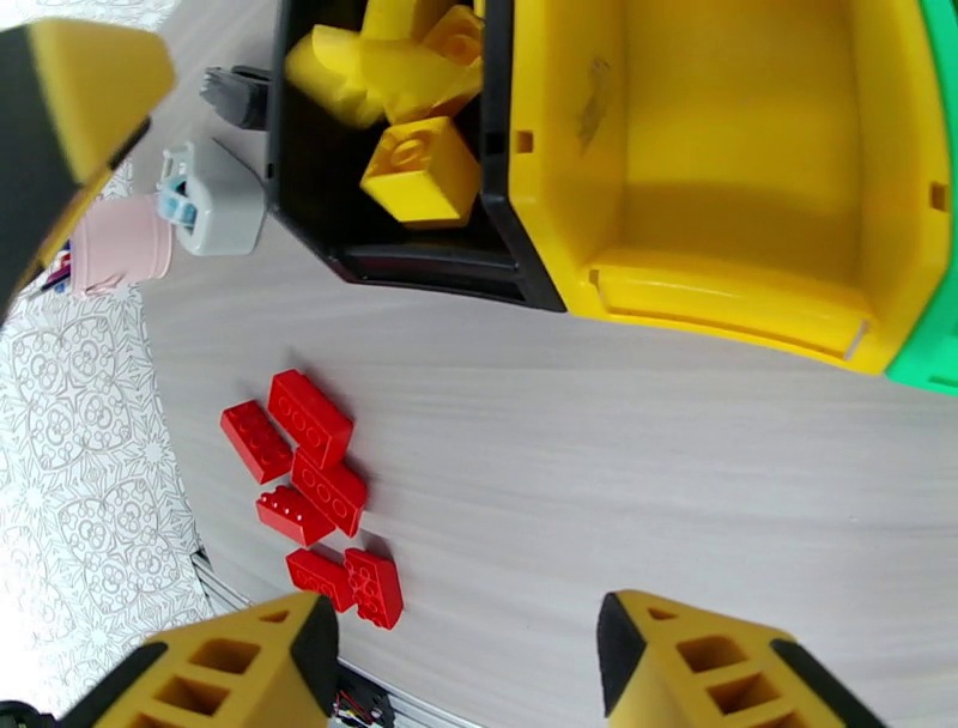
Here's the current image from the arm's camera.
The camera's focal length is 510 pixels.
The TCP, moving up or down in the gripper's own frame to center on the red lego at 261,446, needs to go 12.8 cm down.
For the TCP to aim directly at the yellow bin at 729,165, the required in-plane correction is 9.3 cm right and 7.9 cm up.
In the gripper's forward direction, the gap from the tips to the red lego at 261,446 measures 23.0 cm.
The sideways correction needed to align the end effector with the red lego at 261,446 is 16.3 cm left.
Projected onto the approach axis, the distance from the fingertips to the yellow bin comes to 11.9 cm.
